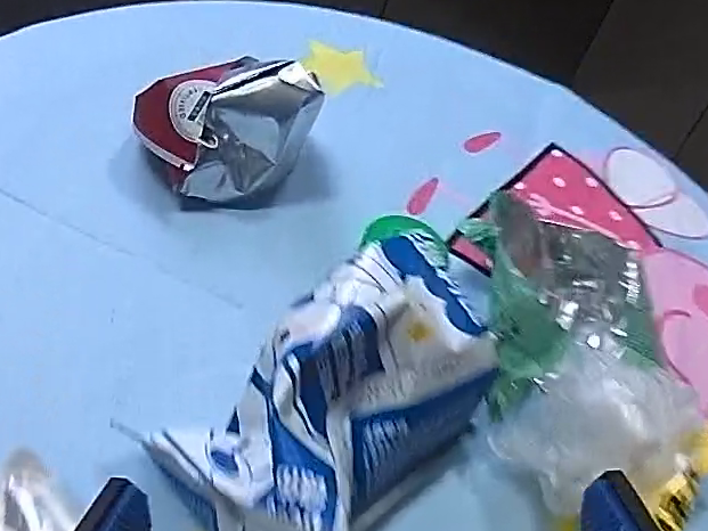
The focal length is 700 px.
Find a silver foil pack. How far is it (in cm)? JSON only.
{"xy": [228, 131], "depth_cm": 26.3}
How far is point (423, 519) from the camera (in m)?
0.22
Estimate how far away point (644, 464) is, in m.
0.20
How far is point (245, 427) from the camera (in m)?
0.17
